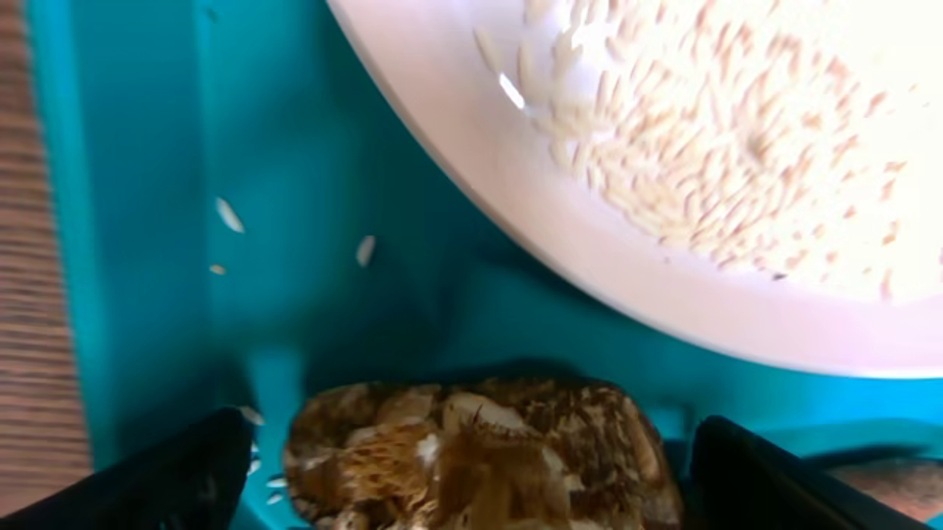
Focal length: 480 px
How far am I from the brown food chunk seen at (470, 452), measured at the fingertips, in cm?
1.4

